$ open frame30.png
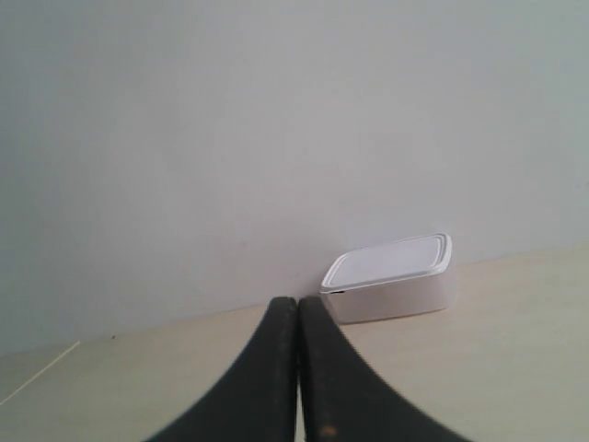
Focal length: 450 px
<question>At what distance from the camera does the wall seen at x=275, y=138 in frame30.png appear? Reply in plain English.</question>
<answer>Roughly 76.2 cm.</answer>
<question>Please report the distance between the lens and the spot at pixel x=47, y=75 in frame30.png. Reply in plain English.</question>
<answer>The camera is 83.8 cm from the spot at pixel x=47, y=75 in frame30.png.</answer>
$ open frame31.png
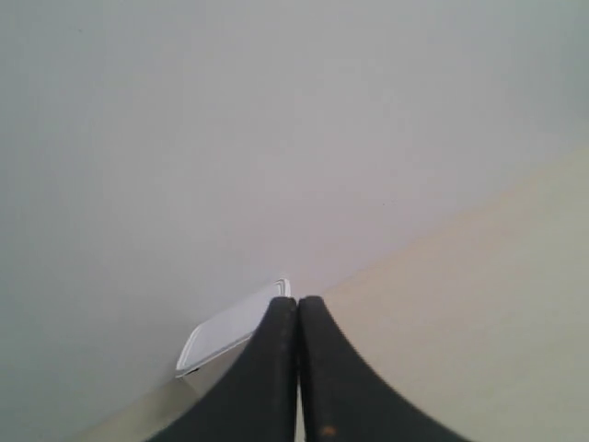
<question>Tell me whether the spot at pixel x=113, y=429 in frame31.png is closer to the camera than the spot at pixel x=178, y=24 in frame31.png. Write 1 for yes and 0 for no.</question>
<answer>0</answer>
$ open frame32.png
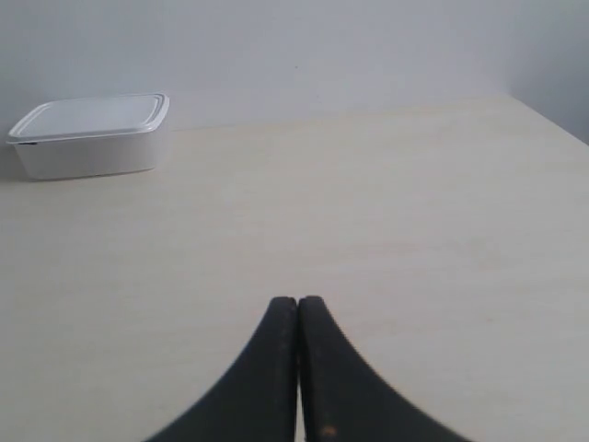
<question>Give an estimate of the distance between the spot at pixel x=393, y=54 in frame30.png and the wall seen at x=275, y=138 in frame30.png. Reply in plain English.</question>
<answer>About 22.9 cm, straight-line.</answer>
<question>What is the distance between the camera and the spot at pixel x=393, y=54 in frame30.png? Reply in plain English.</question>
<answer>I'd say 65.7 cm.</answer>
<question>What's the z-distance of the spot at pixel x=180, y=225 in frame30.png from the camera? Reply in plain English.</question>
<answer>The depth is 88.5 cm.</answer>
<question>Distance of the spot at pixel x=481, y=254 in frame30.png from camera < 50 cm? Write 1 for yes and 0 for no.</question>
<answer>0</answer>
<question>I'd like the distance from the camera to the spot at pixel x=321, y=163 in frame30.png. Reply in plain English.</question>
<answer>75.6 cm.</answer>
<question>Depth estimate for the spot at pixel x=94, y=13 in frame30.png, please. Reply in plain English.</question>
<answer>Close to 76.9 cm.</answer>
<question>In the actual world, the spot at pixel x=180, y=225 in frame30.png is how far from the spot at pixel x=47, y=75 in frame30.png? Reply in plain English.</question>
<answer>Straight line: 36.3 cm.</answer>
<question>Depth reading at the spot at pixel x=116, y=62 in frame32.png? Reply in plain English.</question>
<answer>Its depth is about 66.7 cm.</answer>
